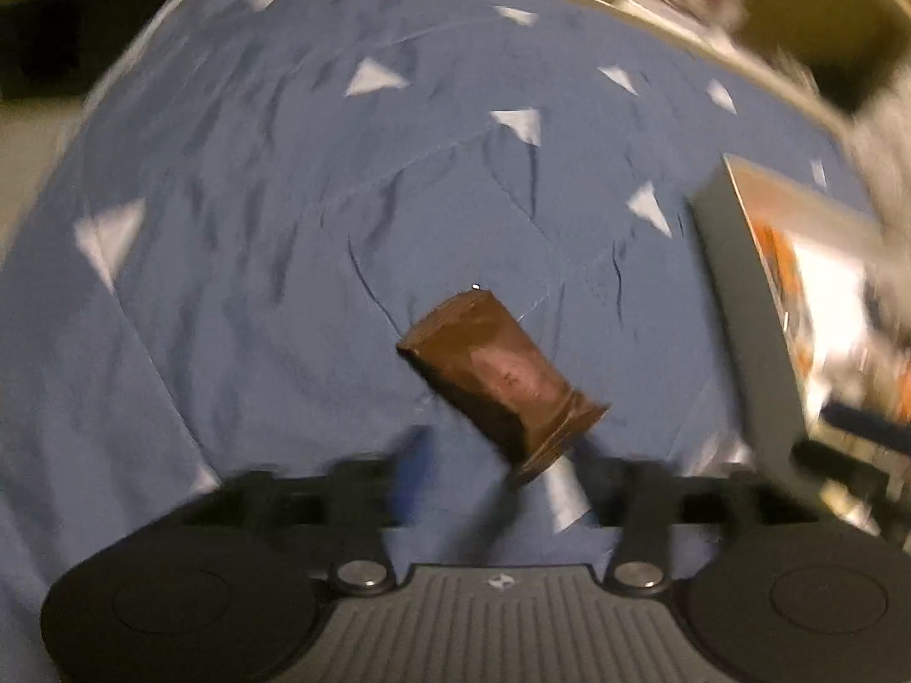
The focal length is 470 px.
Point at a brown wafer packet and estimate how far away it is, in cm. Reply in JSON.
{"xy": [468, 347], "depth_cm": 20.0}
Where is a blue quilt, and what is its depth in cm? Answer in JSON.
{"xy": [329, 143], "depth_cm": 22.7}
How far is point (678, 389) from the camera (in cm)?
24.5
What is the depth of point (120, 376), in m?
0.139
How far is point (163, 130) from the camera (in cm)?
19.1
